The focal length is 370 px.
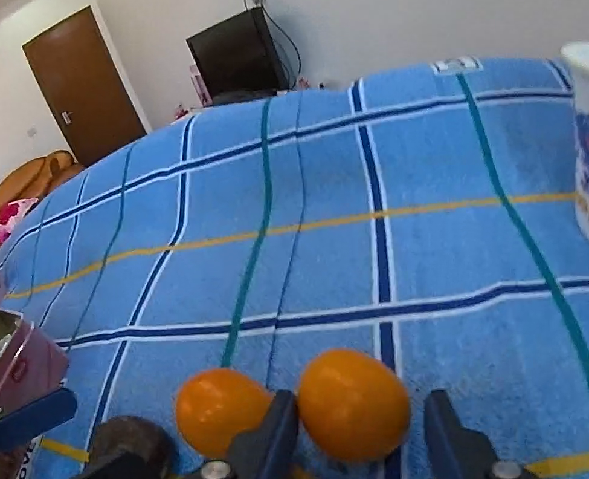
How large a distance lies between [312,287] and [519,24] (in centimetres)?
112.2

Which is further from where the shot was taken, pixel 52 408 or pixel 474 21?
pixel 474 21

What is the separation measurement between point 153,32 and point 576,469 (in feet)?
11.100

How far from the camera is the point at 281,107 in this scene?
28.4 cm

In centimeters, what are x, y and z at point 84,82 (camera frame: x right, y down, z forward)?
(-245.0, -188.1, 348.8)

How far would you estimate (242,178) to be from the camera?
10.99 inches

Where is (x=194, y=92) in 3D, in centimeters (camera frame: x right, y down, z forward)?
(-80.3, -116.3, 267.9)

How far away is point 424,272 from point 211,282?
12.3 centimetres

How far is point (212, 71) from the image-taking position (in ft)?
6.616

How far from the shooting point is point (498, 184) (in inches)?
8.06

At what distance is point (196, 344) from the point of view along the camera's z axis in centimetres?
18.3

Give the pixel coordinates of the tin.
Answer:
(15, 358)

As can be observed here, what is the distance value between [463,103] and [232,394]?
0.732 ft

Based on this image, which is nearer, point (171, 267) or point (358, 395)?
point (358, 395)

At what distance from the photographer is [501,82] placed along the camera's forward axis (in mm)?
216

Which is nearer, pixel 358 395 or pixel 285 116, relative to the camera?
pixel 358 395

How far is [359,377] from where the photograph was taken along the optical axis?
4.03 inches

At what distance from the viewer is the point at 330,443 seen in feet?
0.326
